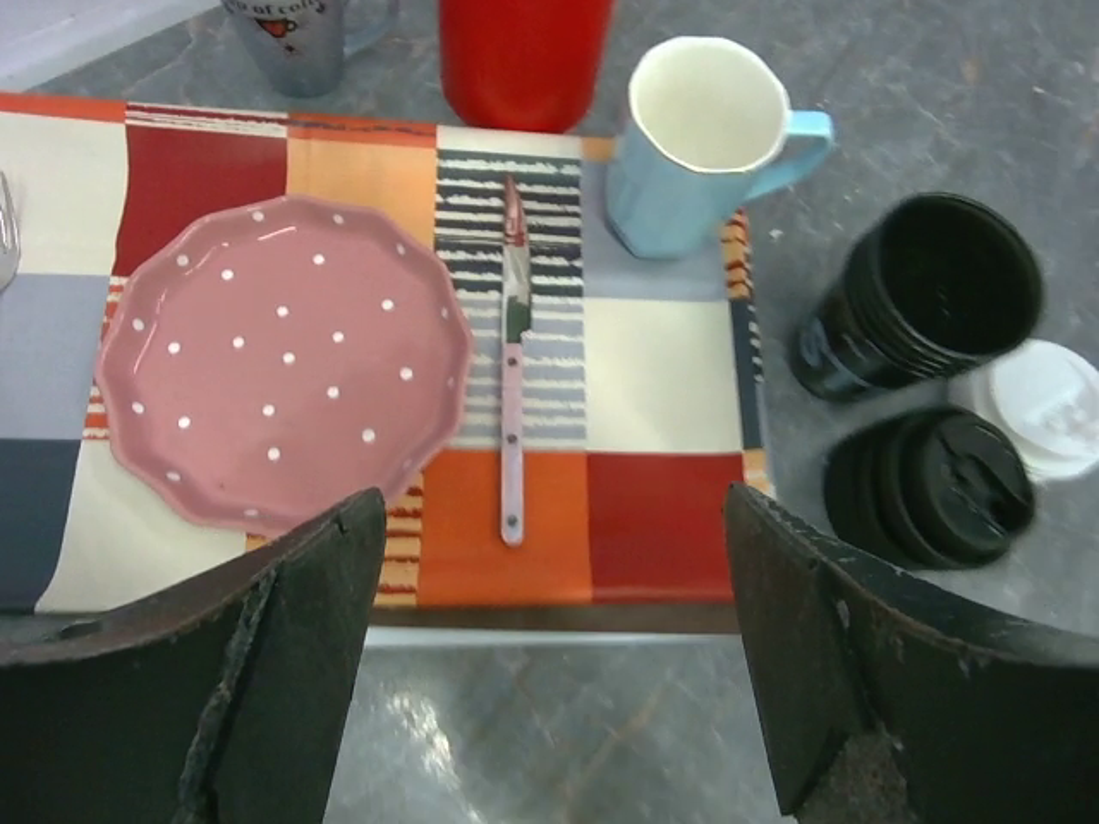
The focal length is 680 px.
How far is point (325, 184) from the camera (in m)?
0.414
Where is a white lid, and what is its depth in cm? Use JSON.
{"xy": [1043, 387], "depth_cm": 40.4}
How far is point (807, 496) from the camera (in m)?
0.402
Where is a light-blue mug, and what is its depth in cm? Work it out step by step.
Position in the image: (711, 121)
Opposite edges: (606, 194), (777, 79)
Apparent size = sqrt((777 - 606)**2 + (194 - 79)**2) = 206 px
Physical size ~ 10.8 cm
Depth = focal length * physical size / apparent size = 680 * 10.8 / 206 = 35.7 cm
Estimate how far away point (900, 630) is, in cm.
7.1
